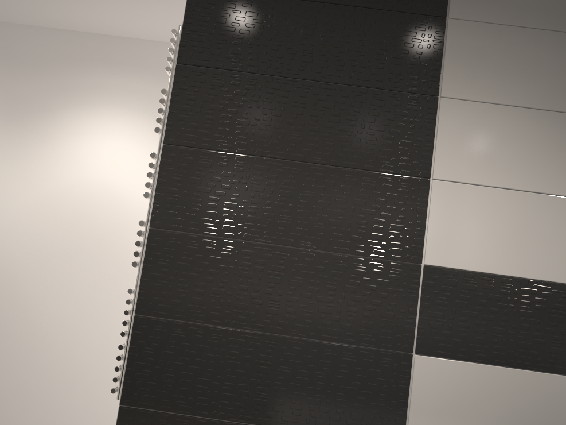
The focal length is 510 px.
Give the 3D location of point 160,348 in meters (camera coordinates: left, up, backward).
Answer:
(0.39, -0.43, -1.62)

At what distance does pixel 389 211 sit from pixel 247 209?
1.51 feet

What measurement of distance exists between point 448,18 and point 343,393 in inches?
50.6

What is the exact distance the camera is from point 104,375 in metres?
2.77

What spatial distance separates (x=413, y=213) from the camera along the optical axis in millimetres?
1652

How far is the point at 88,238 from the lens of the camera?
2.85 m

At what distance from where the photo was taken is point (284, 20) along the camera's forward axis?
1.72 m

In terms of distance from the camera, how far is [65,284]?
2822 mm

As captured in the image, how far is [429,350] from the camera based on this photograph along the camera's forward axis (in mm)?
1611

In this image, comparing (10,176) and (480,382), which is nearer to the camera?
(480,382)

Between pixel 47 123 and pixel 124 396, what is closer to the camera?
pixel 124 396

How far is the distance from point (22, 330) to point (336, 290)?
202 cm

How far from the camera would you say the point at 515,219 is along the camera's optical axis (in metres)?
1.65

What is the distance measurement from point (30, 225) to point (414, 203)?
2205mm

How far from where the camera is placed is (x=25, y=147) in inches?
114

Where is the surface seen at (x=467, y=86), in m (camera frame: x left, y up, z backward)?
(-0.62, 0.42, -1.69)

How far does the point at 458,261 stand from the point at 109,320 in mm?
1960

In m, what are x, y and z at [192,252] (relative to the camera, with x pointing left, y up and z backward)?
(0.29, -0.13, -1.65)

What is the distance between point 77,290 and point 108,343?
0.34 m

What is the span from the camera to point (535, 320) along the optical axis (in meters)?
1.62

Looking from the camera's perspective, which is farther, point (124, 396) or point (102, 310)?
point (102, 310)
